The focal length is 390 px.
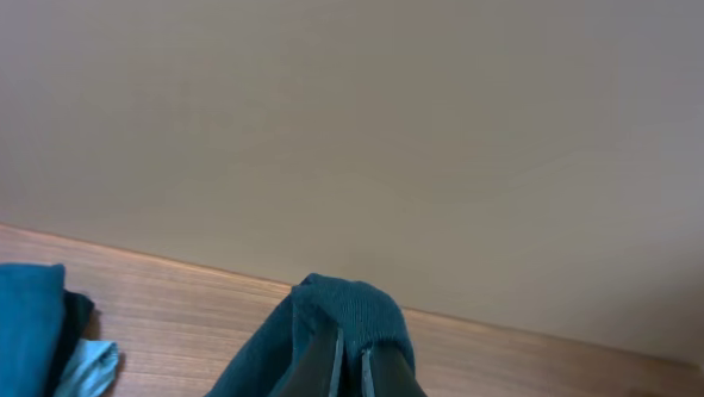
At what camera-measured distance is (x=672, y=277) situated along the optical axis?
0.627 m

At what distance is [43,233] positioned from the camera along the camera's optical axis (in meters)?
0.575

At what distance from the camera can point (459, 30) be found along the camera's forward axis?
37.7cm

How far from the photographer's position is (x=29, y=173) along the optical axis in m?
0.504

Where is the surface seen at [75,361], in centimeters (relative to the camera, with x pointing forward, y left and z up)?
(42.8, 30.5, -18.0)

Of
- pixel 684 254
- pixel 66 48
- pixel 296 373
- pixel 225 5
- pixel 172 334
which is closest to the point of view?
pixel 296 373

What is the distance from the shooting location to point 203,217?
1.806 feet

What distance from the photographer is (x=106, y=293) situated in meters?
0.540

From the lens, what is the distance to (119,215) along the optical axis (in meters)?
0.550

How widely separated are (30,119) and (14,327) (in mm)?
235

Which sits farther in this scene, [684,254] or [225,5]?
[684,254]

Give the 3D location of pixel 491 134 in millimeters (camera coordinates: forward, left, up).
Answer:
(453, -164, 76)

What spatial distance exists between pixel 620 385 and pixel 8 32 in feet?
3.455

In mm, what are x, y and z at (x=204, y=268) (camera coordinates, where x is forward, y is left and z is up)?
(621, 236, -112)

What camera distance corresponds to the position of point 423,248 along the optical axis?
0.586 meters

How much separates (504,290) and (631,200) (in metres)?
0.238

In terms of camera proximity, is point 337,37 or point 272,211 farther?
point 272,211

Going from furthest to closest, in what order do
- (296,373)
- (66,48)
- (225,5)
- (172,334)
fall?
(172,334)
(66,48)
(225,5)
(296,373)

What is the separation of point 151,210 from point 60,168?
0.120 meters

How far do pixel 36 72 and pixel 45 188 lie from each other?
0.584ft

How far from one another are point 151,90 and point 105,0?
0.092m

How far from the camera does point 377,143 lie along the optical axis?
0.465m

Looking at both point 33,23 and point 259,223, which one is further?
point 259,223
